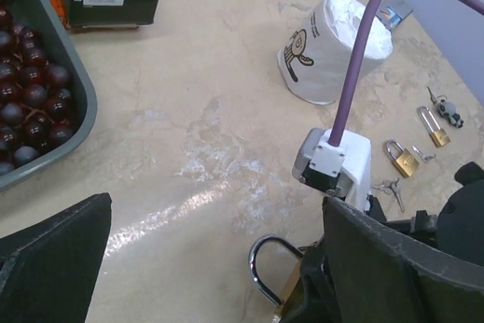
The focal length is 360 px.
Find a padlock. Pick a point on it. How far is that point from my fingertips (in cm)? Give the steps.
Where the fingertips would meet: pixel (215, 204), depth ≈ 14.8 cm
Padlock: pixel (404, 161), depth ≈ 53.4 cm
Forward = object depth − fingertip depth = 53.4 − 14.8 = 38.6 cm
Right of the fingertips ≈ 25.7 cm
Down from the fingertips ≈ 0.2 cm
Distance = √(forward² + right² + down²) = √(38.6² + 25.7² + 0.2²) = 46.4 cm
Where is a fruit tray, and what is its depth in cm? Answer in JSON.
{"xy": [31, 9], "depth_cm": 36.8}
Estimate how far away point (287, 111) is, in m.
0.50
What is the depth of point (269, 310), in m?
0.37
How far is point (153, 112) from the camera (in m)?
0.42
